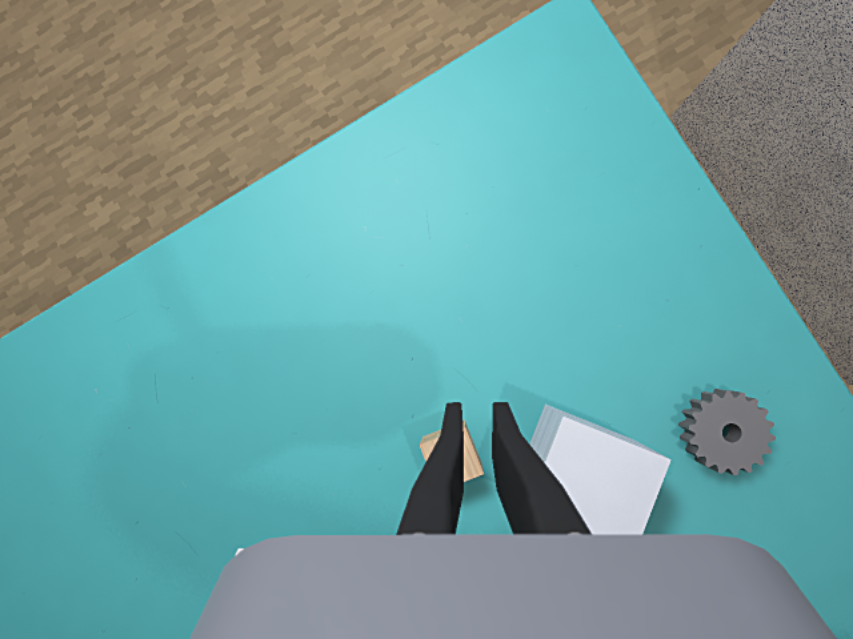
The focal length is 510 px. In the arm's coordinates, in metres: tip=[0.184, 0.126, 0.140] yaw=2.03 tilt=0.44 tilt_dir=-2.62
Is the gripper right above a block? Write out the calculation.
Block: pixel (600, 471)
Going straight down, the gripper lands at: (470, 397)
Gap right in the picture ~ 0.060 m
Gap up in the picture ~ -0.031 m
Picture right, in the arm's axes = (cos(yaw), sin(yaw)) = (cos(2.03), sin(2.03)) = (-0.443, 0.896)
Picture up, in the arm's axes = (-sin(yaw), cos(yaw)) = (-0.896, -0.443)
Move = gap right * picture right + gap up * picture up = 0.060 * (-0.443, 0.896) + (-0.031) * (-0.896, -0.443) = (0.001, 0.067) m
New position = tip + move = (0.184, 0.126) + (0.001, 0.067) = (0.185, 0.193) m
Distance to move = sqrt(0.001**2 + 0.067**2) = 0.067 m
Lined up (within 0.02 m)? 0.067 >= 0.02, so no
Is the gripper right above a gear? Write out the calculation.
Gear: pixel (739, 438)
Going straight down, the gripper lands at: (470, 397)
Gap right in the picture ~ 0.145 m
Gap up in the picture ~ -0.022 m
Picture right, in the arm's axes = (cos(yaw), sin(yaw)) = (cos(2.03), sin(2.03)) = (-0.443, 0.896)
Picture up, in the arm's axes = (-sin(yaw), cos(yaw)) = (-0.896, -0.443)
Move = gap right * picture right + gap up * picture up = 0.145 * (-0.443, 0.896) + (-0.022) * (-0.896, -0.443) = (-0.045, 0.140) m
New position = tip + move = (0.184, 0.126) + (-0.045, 0.140) = (0.139, 0.266) m
Distance to move = sqrt((-0.045)**2 + 0.140**2) = 0.147 m
Lined up (within 0.02 m)? 0.147 >= 0.02, so no
